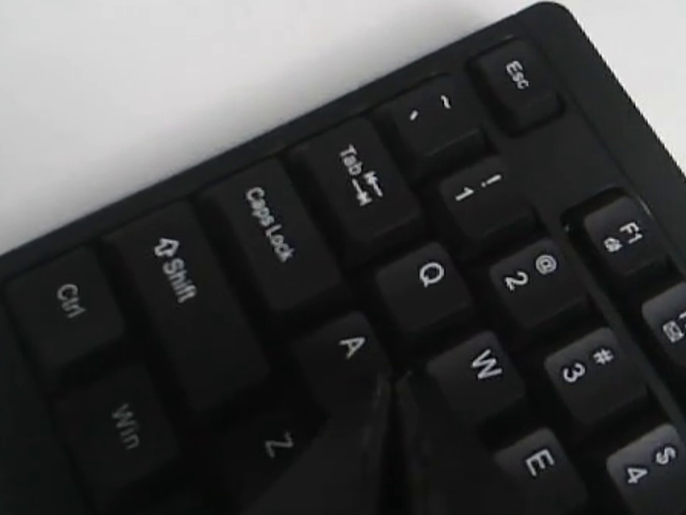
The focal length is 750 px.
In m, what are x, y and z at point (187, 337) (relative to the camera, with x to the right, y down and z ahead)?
(-0.027, 0.014, 0.135)

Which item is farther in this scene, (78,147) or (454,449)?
(78,147)

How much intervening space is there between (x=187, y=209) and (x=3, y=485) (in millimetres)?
57

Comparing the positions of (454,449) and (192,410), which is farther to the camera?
(192,410)

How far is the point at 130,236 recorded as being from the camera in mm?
142

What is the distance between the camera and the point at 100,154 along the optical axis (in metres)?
0.166

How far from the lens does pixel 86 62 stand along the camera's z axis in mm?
172

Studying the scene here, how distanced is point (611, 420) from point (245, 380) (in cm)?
6.4

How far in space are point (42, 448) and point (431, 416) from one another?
0.073 metres

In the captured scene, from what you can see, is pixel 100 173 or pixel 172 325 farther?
pixel 100 173

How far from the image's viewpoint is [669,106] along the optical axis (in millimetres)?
172

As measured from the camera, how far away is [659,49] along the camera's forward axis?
17.6 centimetres

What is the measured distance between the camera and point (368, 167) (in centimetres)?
14.4

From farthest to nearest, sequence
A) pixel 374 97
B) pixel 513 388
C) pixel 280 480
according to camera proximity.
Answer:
pixel 374 97 → pixel 513 388 → pixel 280 480

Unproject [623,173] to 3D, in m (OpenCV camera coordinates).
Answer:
(0.055, -0.016, 0.145)

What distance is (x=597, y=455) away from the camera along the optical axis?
12.8 centimetres

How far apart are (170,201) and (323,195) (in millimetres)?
30

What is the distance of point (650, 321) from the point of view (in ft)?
0.437

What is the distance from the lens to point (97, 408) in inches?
5.22

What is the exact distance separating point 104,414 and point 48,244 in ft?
0.115

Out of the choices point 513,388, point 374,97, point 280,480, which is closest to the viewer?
point 280,480

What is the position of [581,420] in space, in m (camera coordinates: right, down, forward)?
(0.041, 0.028, 0.128)

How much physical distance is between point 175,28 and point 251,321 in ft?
0.255
